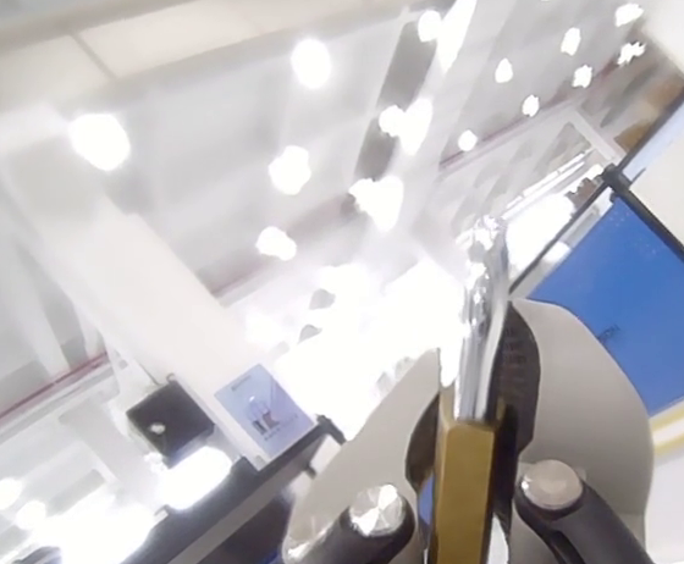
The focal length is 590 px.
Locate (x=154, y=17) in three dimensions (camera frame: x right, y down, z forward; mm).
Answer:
(-1423, -2028, 5185)

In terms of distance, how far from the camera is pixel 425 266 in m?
8.124

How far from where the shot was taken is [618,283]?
8.730 ft

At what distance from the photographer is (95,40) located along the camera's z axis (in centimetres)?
505.5

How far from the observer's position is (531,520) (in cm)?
9.2

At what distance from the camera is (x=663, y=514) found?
86.79 inches

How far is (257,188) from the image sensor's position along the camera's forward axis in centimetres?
679.5

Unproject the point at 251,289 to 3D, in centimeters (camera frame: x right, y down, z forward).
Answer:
(-104.5, 10.7, 717.2)

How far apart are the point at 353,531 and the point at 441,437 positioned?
28 millimetres

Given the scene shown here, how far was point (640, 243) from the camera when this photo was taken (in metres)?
2.475

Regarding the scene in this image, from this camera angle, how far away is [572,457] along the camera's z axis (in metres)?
0.102

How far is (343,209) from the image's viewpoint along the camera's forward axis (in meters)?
7.561

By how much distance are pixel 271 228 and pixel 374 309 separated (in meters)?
1.665

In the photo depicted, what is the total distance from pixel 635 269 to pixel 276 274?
521.5 cm

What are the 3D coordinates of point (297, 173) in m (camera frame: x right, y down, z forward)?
(-0.487, -1.169, 6.901)

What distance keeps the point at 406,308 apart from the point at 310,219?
67.81 inches
